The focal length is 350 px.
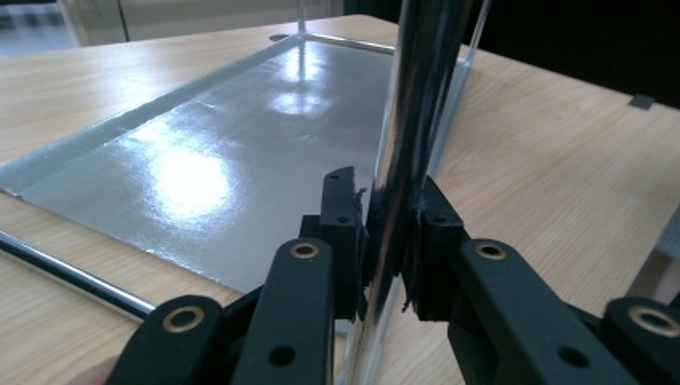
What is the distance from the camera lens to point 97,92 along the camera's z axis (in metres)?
0.353

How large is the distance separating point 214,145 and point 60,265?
0.138m

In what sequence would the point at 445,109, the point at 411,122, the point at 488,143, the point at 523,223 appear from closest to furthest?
the point at 411,122
the point at 523,223
the point at 488,143
the point at 445,109

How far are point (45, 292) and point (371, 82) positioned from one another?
359 millimetres

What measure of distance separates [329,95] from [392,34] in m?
0.311

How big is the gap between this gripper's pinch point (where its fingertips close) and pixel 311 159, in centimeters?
17.3

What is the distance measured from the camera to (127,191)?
233 mm

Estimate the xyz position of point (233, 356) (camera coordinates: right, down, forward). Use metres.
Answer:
(-0.019, 0.029, 0.061)

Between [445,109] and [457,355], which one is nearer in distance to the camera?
[457,355]

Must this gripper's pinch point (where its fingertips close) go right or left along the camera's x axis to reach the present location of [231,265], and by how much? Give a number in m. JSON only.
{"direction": "left", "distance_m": 0.069}

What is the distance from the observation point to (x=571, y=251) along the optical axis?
21.5cm

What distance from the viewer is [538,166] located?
0.293 meters

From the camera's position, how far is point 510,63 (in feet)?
1.721

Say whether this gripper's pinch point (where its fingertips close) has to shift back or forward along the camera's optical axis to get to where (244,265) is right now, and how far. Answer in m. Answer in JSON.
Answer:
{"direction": "forward", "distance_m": 0.079}

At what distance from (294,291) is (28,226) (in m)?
0.224

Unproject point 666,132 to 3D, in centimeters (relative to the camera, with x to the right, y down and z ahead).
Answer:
(34.2, -6.3, 36.2)

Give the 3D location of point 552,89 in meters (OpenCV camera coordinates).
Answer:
(0.274, -0.134, 0.445)

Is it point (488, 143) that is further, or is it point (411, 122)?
point (488, 143)

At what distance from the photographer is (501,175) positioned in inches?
10.94

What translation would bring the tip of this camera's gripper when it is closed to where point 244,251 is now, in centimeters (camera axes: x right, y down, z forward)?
(-6.4, 3.1, 8.8)

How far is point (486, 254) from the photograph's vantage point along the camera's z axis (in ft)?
0.245

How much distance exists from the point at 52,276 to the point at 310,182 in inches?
6.16

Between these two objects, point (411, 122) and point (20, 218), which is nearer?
point (411, 122)

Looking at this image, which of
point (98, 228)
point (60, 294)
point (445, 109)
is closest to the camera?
point (60, 294)

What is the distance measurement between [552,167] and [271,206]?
9.22 inches

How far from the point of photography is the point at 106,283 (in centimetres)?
17.6

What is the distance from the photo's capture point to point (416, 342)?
0.530 feet
